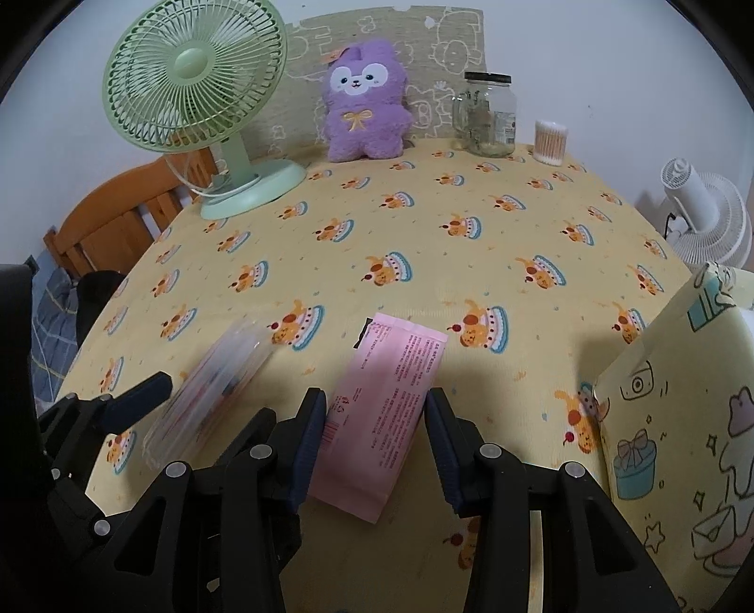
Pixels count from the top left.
- Width of the pink printed packet at x=390, y=372 please. Reply in plain English.
- The width across the pink printed packet at x=390, y=372 works out to 38 millimetres.
- Work out how far the purple plush toy at x=363, y=112 is from the camera's viewpoint. Reply in plain English.
- The purple plush toy at x=363, y=112 is at a depth of 338 millimetres.
- the depth at the pink printed packet at x=390, y=372? Reply in plain English.
- The distance from the camera to the pink printed packet at x=390, y=372 is 126 millimetres.
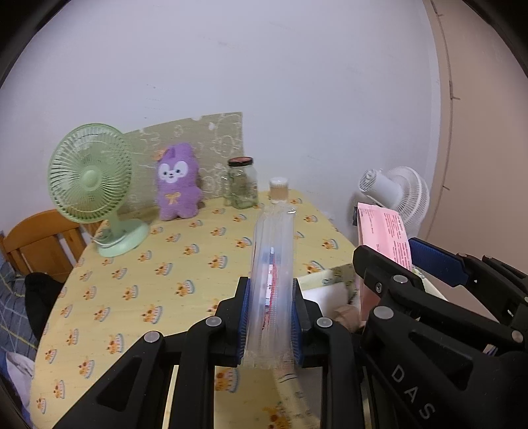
- Width of the jar at x=242, y=184 please. Reply in plain English.
- The width across the jar at x=242, y=184 works out to 87 millimetres.
- Work out how far the desk at x=165, y=263 is from the camera's viewpoint. Reply in plain English.
- The desk at x=165, y=263 is at a depth of 382 millimetres.
- the depth at the jar at x=242, y=184? Reply in plain English.
- The distance from the camera to the jar at x=242, y=184 is 547 millimetres.
